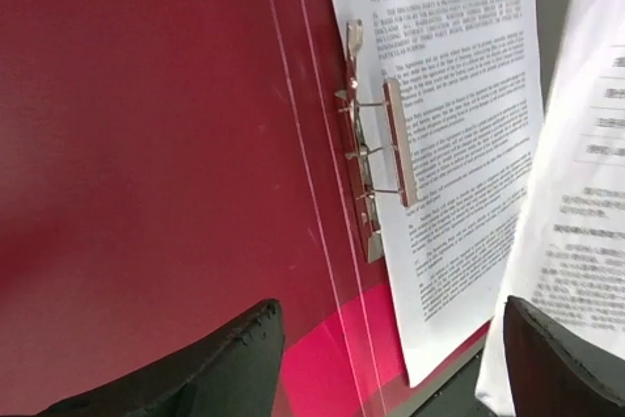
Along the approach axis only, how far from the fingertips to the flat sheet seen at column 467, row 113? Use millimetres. 215mm or so.
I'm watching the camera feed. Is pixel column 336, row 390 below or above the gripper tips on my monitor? Pixel column 336, row 390 appears below the gripper tips in the image.
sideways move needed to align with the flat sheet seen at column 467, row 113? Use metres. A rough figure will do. Around 0.05m right.
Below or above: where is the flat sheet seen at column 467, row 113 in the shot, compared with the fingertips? In the shot, the flat sheet seen at column 467, row 113 is above the fingertips.
